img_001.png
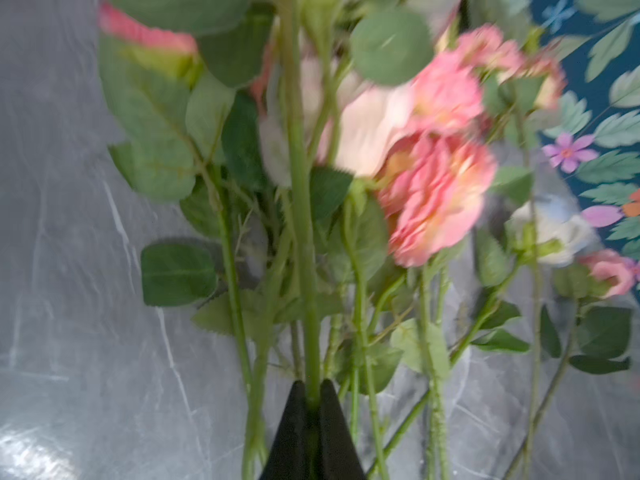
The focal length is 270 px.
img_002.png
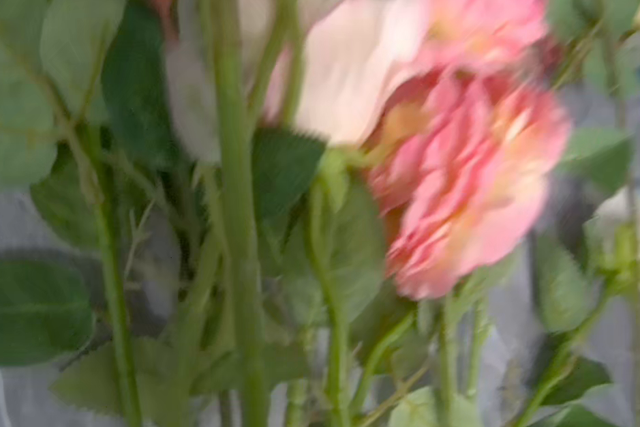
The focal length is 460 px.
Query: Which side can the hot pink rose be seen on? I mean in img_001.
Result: right
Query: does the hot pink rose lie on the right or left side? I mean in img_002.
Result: right
